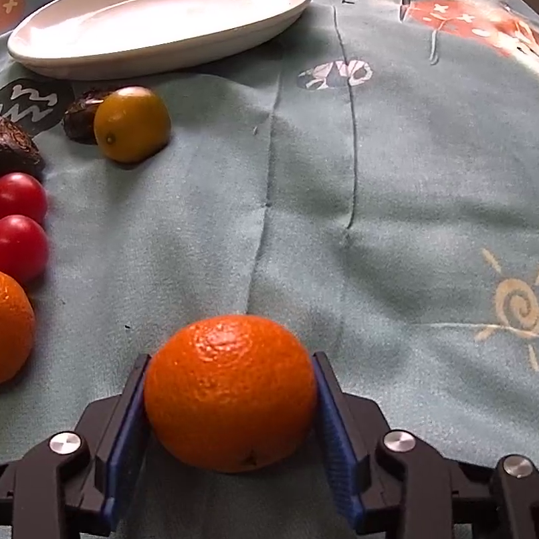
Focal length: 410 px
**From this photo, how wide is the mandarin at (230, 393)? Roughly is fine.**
0.04 meters

